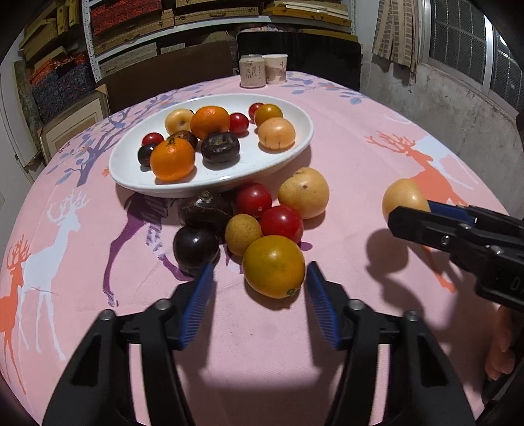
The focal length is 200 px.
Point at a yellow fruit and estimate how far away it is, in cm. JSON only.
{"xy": [273, 263], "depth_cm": 10.7}
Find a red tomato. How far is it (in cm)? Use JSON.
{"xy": [282, 221], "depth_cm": 13.5}
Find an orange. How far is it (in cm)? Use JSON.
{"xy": [208, 120], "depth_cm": 20.3}
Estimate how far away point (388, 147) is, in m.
0.240
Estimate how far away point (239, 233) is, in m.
0.130
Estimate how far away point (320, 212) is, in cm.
15.1
